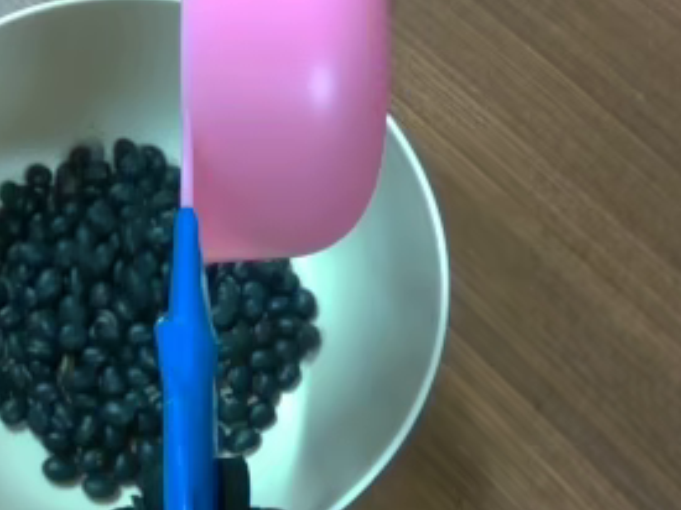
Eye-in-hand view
I want the one farther from the camera, point (521, 23) or point (409, 285).
Point (521, 23), I'd say.
please estimate depth for point (546, 399)
The depth is 0.33 meters.
Depth of point (75, 370) from the viewer?
It's about 0.24 meters away.
i need the depth for point (598, 419)
Somewhere near 0.33 meters.
How much distance lies between point (479, 241) and point (75, 370), point to point?
Close to 0.18 meters.
